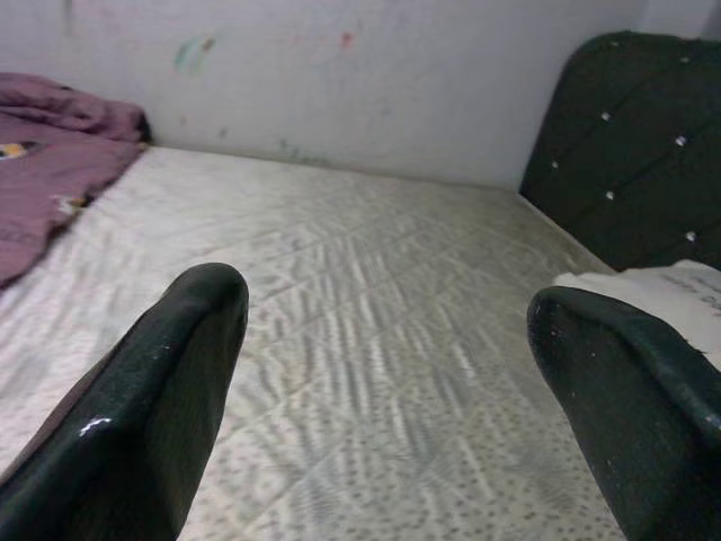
How far is pixel <526, 455> beyond pixel <601, 362> as seen from the camera? Tell me briefly. -> The range offset of pixel <526, 455> beyond pixel <601, 362> is 53.3 cm.
How far is pixel <178, 237> beyond pixel <571, 302> as seen from the camera? Tell me briefly. -> The range offset of pixel <178, 237> beyond pixel <571, 302> is 84.5 cm.
How far is pixel <302, 204> beyond pixel <350, 436> as seen from the camera? Tell me briefly. -> The range offset of pixel <302, 204> beyond pixel <350, 436> is 61.9 cm.
Pixel <500, 423> is how far from the camera? Tell me briefly. -> The camera's distance to pixel <500, 423> comes out to 65.6 cm.
Roughly how far is pixel <500, 423> from pixel <302, 204> in the actual scene? Tell me briefly. -> As the crow flies, pixel <500, 423> to pixel <302, 204> is 76.4 cm.
Pixel <350, 436> from pixel <526, 455>, distance? Tell me briefly. -> The straight-line distance between pixel <350, 436> and pixel <526, 455> is 24.0 cm.
Distance, pixel <571, 302> to pixel <601, 362>? Use a full sentence. -> Measured in 3D, the distance from pixel <571, 302> to pixel <601, 362> is 1.5 cm.
